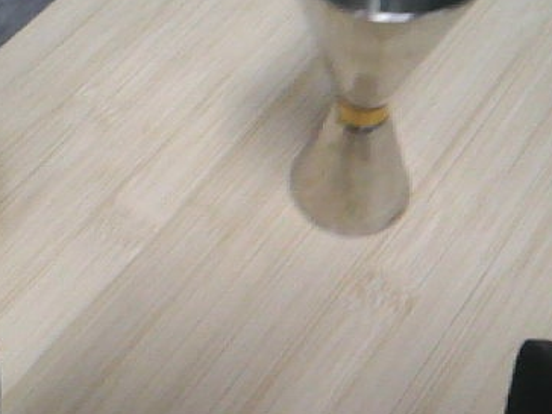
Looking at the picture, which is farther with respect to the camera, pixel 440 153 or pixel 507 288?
pixel 440 153

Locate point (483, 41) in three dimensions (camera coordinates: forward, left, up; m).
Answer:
(0.281, -0.078, 0.062)

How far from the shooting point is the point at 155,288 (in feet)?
0.782

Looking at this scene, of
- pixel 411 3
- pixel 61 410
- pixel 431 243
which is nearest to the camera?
pixel 411 3

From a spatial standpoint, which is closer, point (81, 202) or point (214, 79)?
point (81, 202)

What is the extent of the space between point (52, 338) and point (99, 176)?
0.187 ft

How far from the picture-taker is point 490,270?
0.241 metres

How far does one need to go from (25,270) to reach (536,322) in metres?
0.161

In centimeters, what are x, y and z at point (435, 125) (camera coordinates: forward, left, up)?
(26.5, -5.7, 2.9)

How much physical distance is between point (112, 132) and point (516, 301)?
14.6cm

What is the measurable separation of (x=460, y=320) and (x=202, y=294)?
0.080 m

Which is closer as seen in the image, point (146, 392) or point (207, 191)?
point (146, 392)

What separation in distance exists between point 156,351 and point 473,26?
16.8 cm

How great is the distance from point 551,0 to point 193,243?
0.549 ft

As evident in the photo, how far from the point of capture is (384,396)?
0.224 meters

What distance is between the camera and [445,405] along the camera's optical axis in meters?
0.223

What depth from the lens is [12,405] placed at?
0.731 ft

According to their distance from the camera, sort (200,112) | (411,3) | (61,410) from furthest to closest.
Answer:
1. (200,112)
2. (61,410)
3. (411,3)

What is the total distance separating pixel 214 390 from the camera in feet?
0.738

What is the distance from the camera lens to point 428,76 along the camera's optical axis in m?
0.274

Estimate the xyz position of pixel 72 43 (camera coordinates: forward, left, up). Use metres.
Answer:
(0.281, 0.078, 0.062)

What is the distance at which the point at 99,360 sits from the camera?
228 mm

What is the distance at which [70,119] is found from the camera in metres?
0.266
